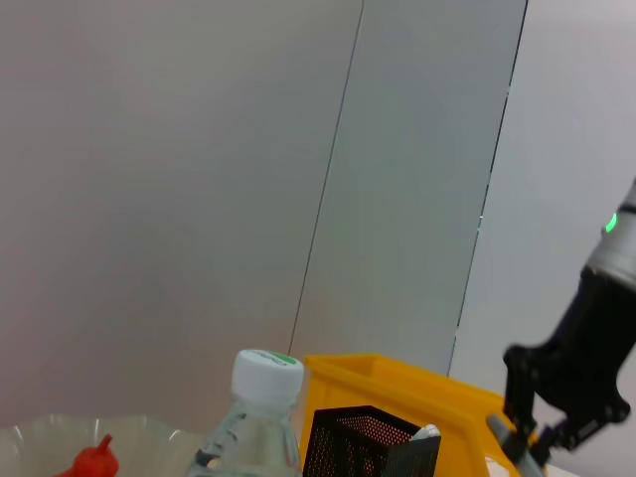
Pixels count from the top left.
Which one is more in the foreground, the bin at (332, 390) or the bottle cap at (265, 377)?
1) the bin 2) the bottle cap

2

